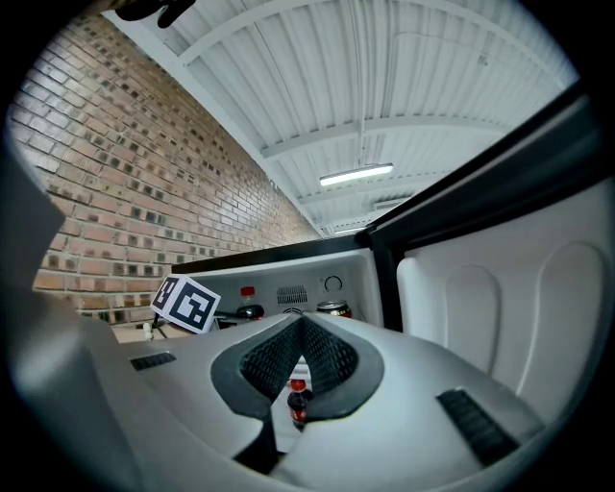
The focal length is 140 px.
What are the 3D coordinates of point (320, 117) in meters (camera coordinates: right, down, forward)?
(0.147, -1.436, 1.354)

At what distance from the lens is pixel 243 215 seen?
115.3 cm

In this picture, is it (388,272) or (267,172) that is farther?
(267,172)

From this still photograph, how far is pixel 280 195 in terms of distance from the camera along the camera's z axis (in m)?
1.99

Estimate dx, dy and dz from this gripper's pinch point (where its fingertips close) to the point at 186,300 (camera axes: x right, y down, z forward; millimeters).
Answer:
(-157, 25, 50)

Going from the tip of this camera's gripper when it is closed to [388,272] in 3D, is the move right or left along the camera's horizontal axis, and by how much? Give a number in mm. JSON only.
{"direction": "right", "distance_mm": 76}

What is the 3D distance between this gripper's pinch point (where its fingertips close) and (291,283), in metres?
0.30

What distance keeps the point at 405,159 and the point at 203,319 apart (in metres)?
3.07

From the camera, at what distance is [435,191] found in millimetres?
72

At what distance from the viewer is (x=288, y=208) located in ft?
7.43

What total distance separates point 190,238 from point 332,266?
75.7cm

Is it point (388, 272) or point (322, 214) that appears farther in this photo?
point (322, 214)

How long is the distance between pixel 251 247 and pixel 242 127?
50.79 inches

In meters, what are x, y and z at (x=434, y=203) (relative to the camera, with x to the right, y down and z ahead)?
(0.079, -0.025, 0.071)

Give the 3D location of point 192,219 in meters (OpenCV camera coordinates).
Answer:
(-0.642, -0.132, 0.683)

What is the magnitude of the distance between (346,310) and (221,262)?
0.22m

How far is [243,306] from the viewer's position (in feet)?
0.93

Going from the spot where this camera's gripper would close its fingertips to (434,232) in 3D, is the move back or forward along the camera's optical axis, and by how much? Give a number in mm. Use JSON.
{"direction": "back", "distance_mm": 33}

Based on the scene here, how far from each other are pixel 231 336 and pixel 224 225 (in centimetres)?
102.8

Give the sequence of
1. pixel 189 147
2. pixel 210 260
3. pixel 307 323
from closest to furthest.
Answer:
pixel 307 323
pixel 210 260
pixel 189 147

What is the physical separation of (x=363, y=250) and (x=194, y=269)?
0.973 ft

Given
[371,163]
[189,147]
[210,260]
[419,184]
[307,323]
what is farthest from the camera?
[419,184]

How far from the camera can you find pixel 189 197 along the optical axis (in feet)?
2.20

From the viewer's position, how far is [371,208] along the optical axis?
3.48 meters

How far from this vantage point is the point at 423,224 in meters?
0.08

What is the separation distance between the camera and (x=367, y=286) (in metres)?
0.18

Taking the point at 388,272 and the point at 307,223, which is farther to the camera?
the point at 307,223
